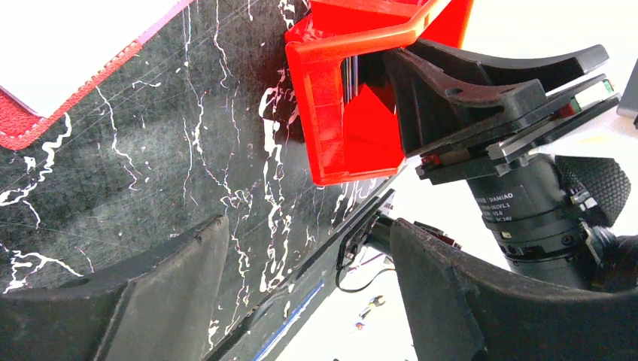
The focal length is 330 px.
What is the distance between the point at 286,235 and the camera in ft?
1.05

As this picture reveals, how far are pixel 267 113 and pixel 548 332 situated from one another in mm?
196

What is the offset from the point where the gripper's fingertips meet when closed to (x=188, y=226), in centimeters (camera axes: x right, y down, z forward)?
(-7.3, 0.9, 4.8)

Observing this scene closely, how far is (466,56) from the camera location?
20.9 centimetres

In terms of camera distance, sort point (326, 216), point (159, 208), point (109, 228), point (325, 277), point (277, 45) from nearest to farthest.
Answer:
point (109, 228) → point (159, 208) → point (277, 45) → point (326, 216) → point (325, 277)

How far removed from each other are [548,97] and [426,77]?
65 mm

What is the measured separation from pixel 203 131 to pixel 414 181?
0.69m

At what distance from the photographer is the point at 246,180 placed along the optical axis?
0.752ft

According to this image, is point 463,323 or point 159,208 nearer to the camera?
point 463,323

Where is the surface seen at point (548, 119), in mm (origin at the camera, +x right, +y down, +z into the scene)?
(112, -31, 153)

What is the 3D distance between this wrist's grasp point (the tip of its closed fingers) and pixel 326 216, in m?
0.25

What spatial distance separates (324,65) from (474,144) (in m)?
0.09

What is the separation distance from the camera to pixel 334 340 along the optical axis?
745 millimetres

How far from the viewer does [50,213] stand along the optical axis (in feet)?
0.42

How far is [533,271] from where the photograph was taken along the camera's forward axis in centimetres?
18.0

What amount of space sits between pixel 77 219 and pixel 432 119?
203 mm

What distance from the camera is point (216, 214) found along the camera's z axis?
0.22 metres

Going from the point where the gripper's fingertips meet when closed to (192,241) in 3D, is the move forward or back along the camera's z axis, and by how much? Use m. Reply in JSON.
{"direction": "back", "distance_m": 0.041}

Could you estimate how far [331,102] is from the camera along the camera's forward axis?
20.2 centimetres

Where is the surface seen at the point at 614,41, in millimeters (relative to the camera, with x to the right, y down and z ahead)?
(476, -224, 508)

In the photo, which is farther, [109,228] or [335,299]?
[335,299]

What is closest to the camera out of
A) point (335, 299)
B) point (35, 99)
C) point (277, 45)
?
point (35, 99)

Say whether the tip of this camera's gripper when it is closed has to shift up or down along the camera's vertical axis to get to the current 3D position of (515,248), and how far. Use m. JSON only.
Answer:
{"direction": "down", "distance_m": 0.020}

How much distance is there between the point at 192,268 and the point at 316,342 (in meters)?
0.56

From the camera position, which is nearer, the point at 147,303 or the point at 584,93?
the point at 147,303

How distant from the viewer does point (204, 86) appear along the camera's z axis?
0.547ft

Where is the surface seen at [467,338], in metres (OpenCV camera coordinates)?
(0.037, 0.037, 0.076)
